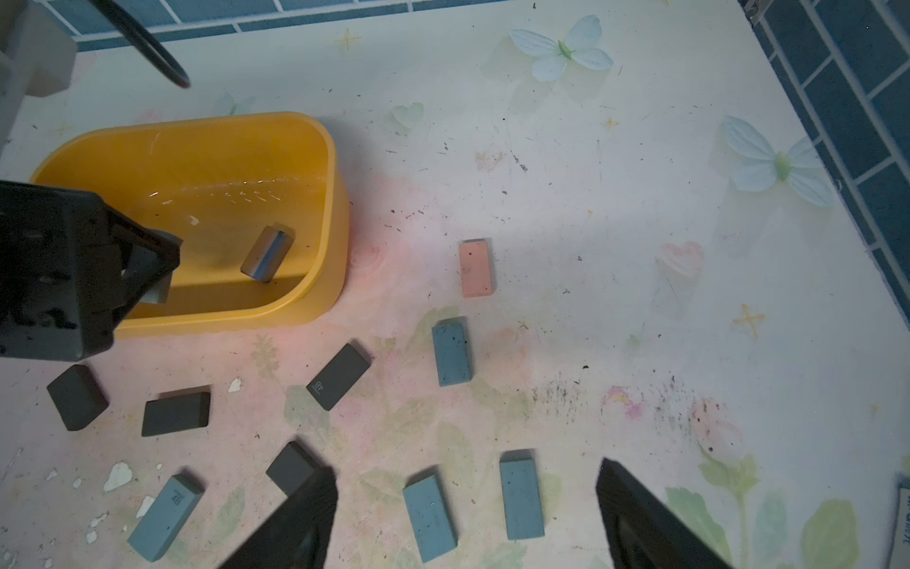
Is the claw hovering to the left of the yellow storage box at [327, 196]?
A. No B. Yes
A.

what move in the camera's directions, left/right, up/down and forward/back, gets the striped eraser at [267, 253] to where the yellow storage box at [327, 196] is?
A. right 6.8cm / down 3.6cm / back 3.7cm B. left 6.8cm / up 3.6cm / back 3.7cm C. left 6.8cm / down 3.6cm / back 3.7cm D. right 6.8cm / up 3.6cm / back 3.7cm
D.

